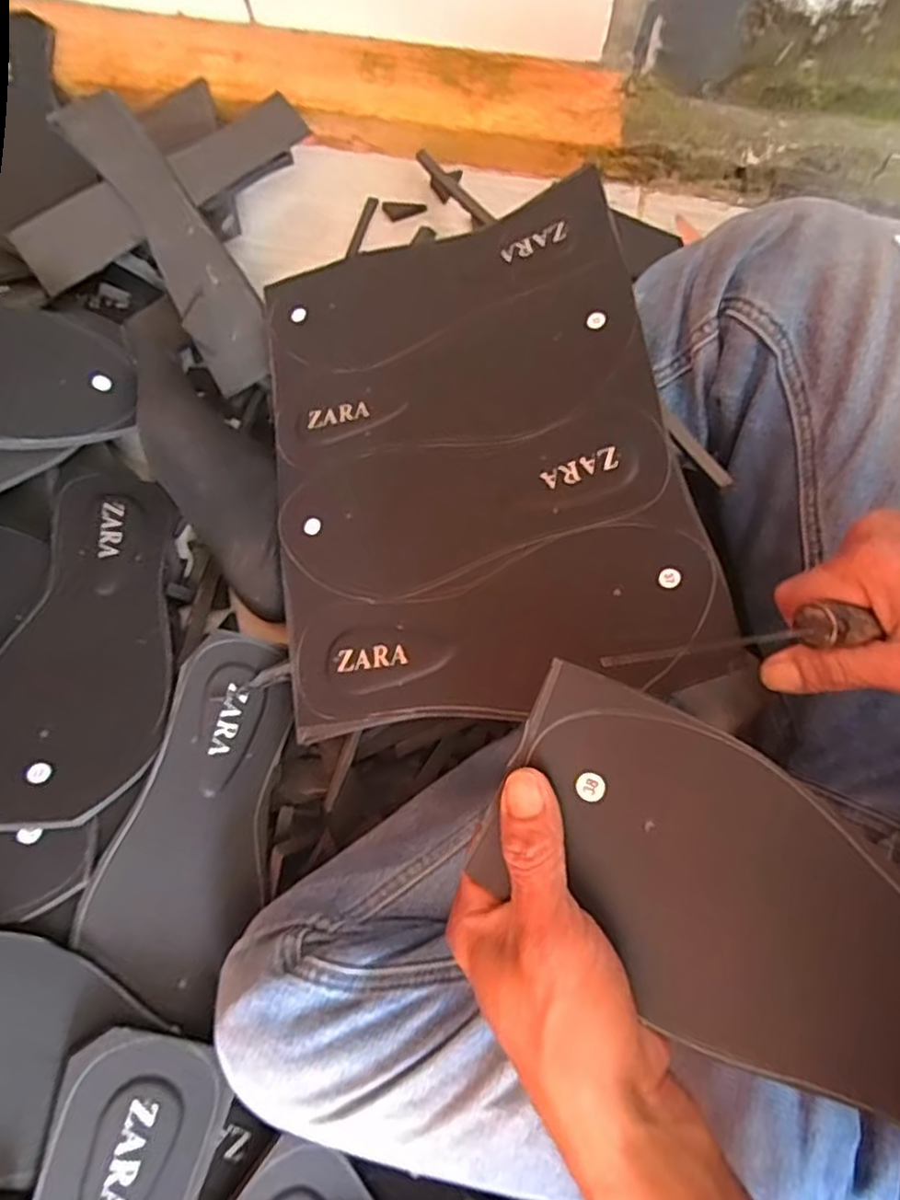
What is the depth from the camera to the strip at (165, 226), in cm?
53.1
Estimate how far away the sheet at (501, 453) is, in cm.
43.2
